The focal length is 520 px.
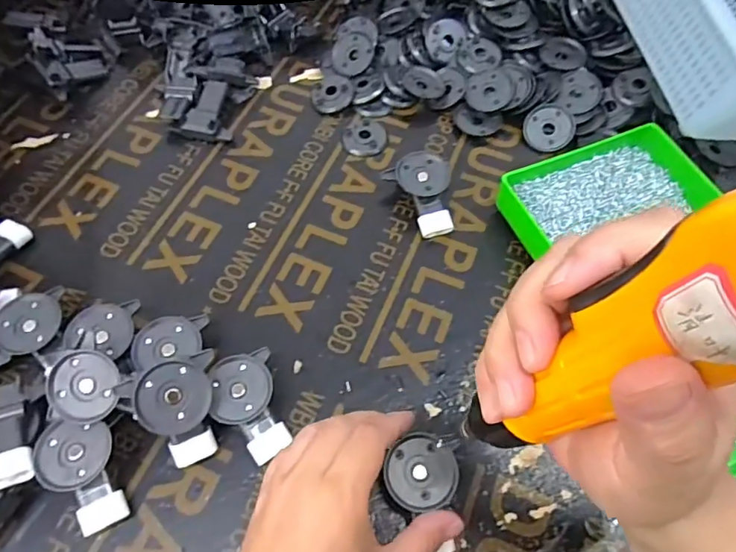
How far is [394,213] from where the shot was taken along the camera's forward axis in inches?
16.95

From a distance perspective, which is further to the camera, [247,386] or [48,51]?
[48,51]

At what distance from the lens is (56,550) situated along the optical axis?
0.30m

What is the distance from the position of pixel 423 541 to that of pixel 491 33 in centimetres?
44.7

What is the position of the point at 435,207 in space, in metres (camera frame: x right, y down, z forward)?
(0.055, -0.055, 0.418)

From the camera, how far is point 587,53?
0.49m

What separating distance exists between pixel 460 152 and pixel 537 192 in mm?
83

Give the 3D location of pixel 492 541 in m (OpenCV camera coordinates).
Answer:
(0.076, 0.161, 0.315)

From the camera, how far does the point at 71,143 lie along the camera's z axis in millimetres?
459

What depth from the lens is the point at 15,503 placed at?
30.7 centimetres

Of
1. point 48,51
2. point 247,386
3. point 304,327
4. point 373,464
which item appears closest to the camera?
point 373,464

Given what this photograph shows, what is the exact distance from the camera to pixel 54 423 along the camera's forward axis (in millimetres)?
314

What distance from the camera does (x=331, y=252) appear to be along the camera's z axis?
410 mm

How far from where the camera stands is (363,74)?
48.9 cm

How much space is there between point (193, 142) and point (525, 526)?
0.40 meters

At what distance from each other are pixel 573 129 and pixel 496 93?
76mm

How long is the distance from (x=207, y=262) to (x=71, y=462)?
0.533 ft

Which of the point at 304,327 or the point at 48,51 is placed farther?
the point at 48,51

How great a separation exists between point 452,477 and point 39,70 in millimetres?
481

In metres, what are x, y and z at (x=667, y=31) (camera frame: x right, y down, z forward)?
(0.247, -0.202, 0.427)

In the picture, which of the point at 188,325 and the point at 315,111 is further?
the point at 315,111

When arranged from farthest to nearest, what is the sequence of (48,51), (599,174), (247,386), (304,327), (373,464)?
1. (48,51)
2. (599,174)
3. (304,327)
4. (247,386)
5. (373,464)

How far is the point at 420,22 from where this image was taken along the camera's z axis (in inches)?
20.29
